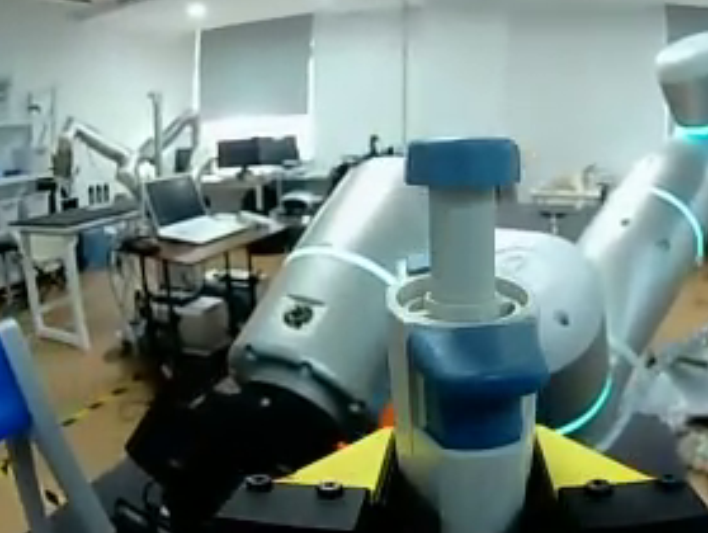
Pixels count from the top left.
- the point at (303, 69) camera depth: 5.59 meters
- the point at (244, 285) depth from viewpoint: 2.98 meters
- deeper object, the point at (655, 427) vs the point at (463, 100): The point at (463, 100)
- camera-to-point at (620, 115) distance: 4.61 meters
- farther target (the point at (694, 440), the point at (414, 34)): The point at (414, 34)
